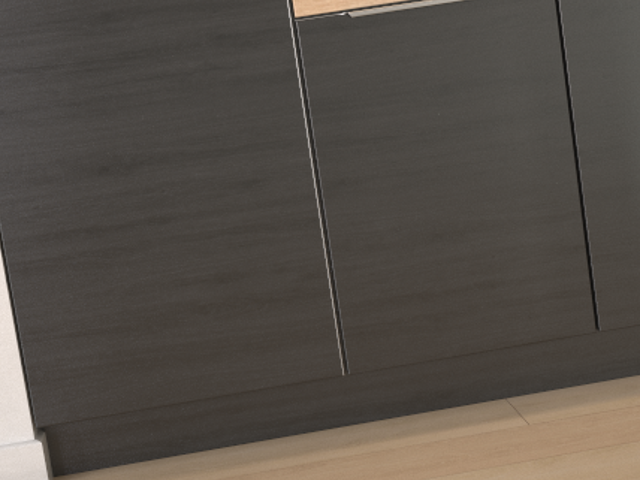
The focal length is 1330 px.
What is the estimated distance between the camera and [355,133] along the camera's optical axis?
2.50 meters

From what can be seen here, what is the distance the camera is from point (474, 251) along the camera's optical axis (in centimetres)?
256

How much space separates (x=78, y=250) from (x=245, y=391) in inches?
16.5

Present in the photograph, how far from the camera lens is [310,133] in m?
2.51

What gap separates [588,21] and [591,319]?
0.58 meters

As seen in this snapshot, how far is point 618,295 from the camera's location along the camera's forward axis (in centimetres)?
261

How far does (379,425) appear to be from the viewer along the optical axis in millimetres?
2616

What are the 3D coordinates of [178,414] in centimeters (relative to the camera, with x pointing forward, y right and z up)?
(260, -28, -34)

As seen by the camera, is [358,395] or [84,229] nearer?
[84,229]

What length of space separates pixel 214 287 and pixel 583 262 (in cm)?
72

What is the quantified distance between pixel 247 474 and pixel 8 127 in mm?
774

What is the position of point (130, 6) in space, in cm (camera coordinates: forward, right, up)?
(242, -35, 43)

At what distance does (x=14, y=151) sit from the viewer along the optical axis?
2436 millimetres

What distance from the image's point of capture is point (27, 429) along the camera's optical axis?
252cm

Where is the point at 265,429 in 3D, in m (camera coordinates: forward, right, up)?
(2.62, -0.11, -0.37)

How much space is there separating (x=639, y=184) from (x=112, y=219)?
1012 millimetres

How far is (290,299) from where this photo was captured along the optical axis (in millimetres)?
2538

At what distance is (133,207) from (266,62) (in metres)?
0.37

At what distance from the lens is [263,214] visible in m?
2.51
